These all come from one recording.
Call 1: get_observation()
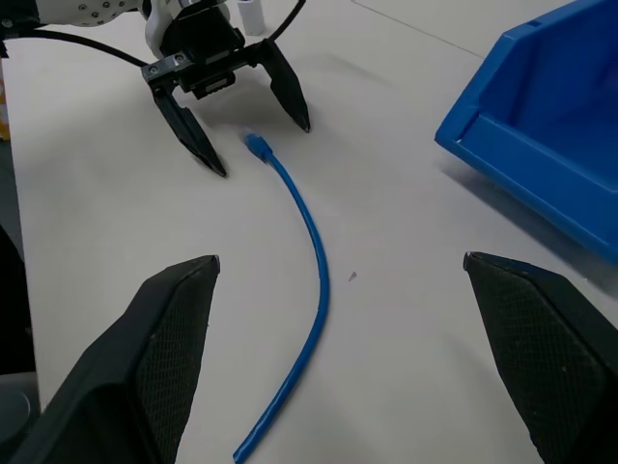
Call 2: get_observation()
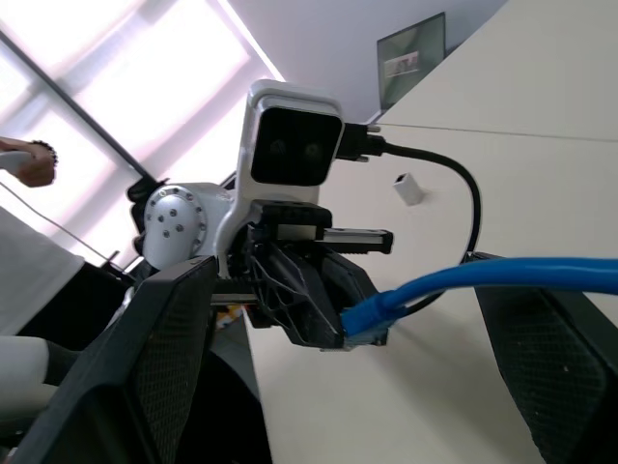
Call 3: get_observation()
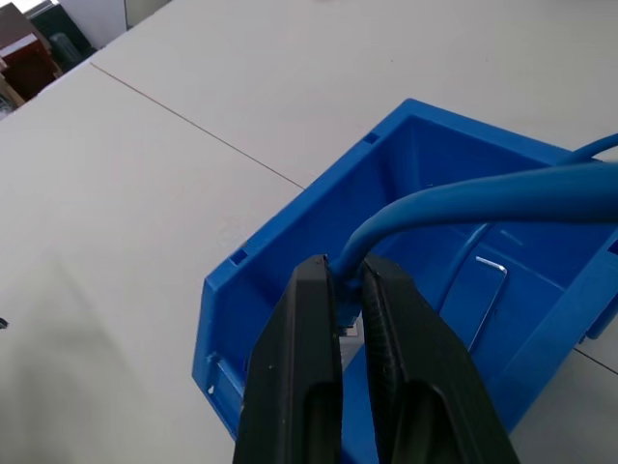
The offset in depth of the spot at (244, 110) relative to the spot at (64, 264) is 0.061 m.
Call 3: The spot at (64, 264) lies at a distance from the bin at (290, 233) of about 0.285 m.
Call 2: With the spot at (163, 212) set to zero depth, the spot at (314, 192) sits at -0.069 m.
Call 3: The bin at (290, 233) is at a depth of 0.178 m.
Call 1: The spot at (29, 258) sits 0.247 m from the camera.
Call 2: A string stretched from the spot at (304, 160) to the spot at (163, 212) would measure 0.133 m.
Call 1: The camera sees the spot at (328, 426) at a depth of 0.163 m.
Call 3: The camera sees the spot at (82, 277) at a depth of 0.340 m.
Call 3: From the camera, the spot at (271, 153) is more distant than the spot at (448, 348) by 0.295 m.
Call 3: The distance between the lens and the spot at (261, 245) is 0.172 m.
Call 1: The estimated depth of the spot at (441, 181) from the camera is 0.241 m.
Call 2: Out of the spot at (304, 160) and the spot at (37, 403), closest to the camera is the spot at (304, 160).
